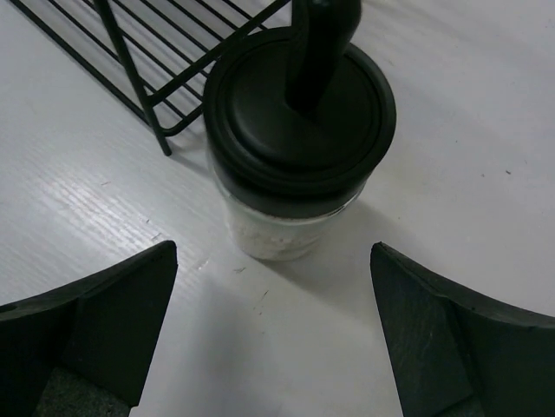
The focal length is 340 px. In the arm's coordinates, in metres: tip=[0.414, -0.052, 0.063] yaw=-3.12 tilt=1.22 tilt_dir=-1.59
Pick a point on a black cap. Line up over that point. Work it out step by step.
Black cap: at (297, 145)
Spot straight below the gripper: (271, 249)
Error right in the image: about 0.003 m
Error up in the image: about 0.017 m
Image right, in the arm's axes = (cos(yaw), sin(yaw)) = (cos(-3.12), sin(-3.12)) = (-1.000, -0.022)
Image up, in the arm's axes = (-sin(yaw), cos(yaw)) = (0.022, -1.000)
Move = error right * image right + error up * image up = 0.003 * (-1.000, -0.022) + 0.017 * (0.022, -1.000) = (-0.003, -0.017) m
Goal = tip + move = (0.414, -0.052) + (-0.003, -0.017) = (0.411, -0.069) m
Distance to move = sqrt((-0.003)^2 + (-0.017)^2) = 0.017 m
Lined up before the move (within 0.02 m)? 0.017 < 0.02, so yes
